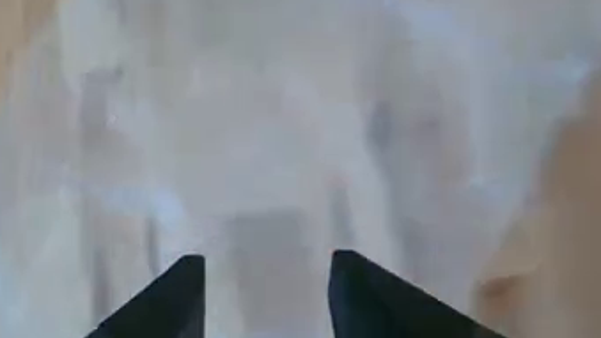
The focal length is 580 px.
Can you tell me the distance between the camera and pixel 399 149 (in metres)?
0.34

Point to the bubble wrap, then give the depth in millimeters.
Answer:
[369, 57], 352 millimeters

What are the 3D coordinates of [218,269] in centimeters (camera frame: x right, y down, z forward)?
(-4.8, 5.8, 32.9)

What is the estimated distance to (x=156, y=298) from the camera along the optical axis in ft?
0.25

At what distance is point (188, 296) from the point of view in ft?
0.26

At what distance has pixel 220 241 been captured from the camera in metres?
0.33

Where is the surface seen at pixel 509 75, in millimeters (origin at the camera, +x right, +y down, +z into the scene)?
(120, -54, 355)

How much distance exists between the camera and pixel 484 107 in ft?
1.15

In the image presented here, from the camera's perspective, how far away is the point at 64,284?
32.3 centimetres

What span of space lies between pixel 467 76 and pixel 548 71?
47mm

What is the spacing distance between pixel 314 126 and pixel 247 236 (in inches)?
2.98

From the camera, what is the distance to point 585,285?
0.34 m

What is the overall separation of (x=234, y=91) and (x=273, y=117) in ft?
0.09

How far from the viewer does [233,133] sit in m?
0.34

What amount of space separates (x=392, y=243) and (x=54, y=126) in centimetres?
21.4
